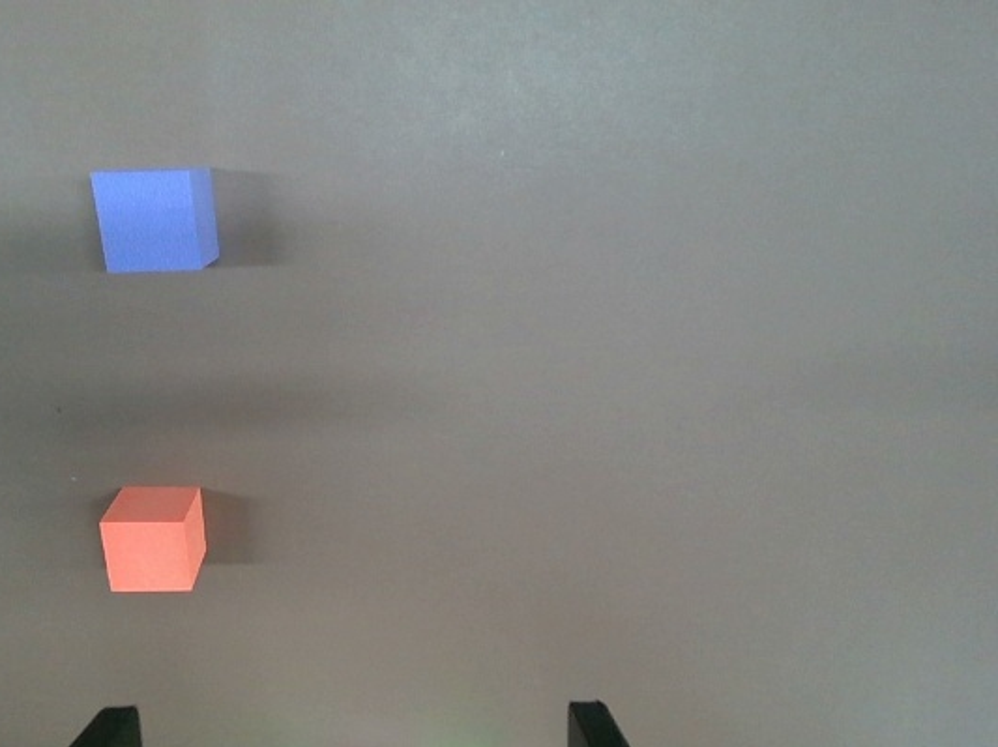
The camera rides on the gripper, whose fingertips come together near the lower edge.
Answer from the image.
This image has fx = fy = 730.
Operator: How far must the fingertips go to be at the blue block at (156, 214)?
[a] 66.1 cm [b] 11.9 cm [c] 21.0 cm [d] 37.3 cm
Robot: d
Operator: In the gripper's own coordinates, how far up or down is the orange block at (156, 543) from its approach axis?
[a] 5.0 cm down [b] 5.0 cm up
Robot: a
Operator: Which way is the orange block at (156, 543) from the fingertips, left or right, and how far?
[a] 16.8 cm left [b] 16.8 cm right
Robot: a
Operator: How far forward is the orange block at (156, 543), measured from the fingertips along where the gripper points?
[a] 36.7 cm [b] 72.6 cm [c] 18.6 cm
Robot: a
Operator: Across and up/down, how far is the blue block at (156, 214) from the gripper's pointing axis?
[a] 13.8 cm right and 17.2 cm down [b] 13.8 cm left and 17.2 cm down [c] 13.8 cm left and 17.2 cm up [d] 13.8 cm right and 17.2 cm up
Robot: c
